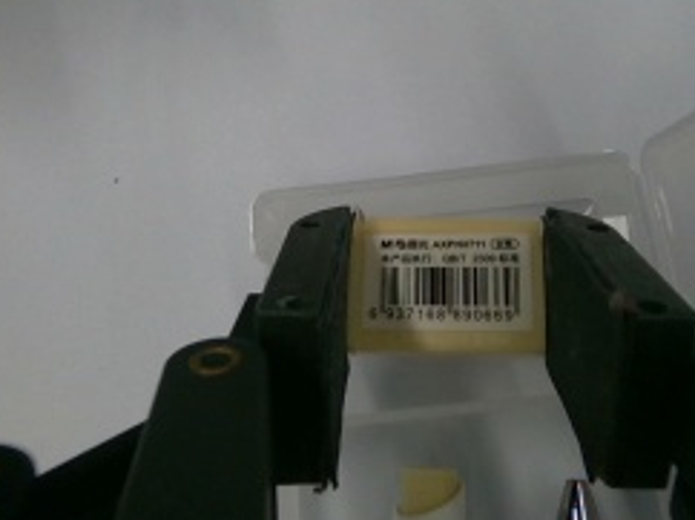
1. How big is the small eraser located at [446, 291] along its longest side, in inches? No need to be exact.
1 inch
